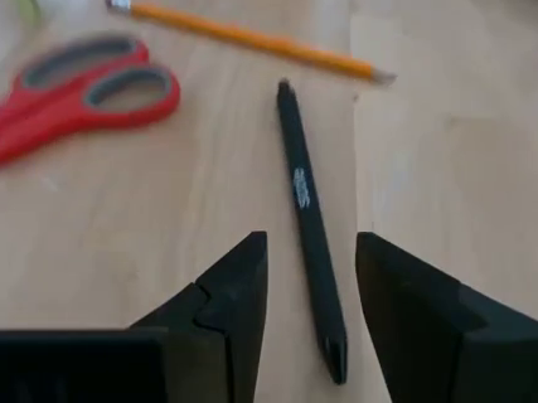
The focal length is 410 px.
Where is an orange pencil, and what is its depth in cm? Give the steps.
Location: (274, 44)
Edges: (106, 0), (395, 77)
Span in pixels = √((395 - 106)² + (77 - 0)²) = 299 px
True span ≈ 18.7 cm
Depth = focal length · true span / span in pixels = 410 · 18.7 / 299 = 25.6 cm
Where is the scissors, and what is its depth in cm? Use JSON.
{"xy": [52, 105], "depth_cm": 18.4}
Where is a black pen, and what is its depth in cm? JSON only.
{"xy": [324, 297], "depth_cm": 13.5}
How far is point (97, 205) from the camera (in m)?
0.161
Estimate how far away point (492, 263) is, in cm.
15.5
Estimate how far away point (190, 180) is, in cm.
17.2
